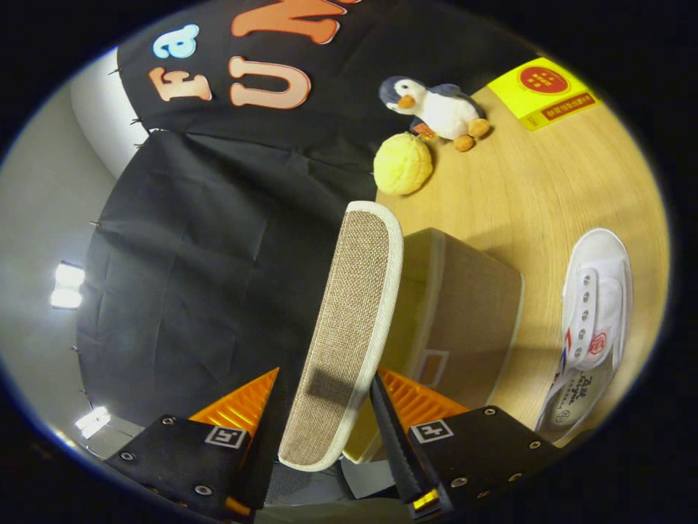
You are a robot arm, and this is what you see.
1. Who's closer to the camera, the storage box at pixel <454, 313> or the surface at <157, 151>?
storage box at pixel <454, 313>
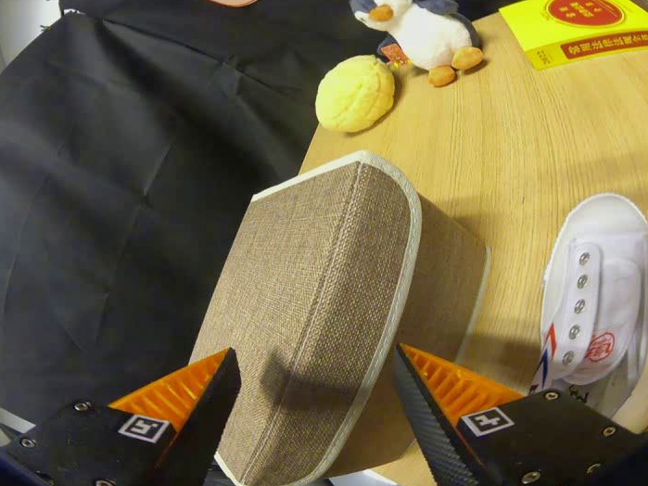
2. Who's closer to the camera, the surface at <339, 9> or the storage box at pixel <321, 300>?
storage box at pixel <321, 300>
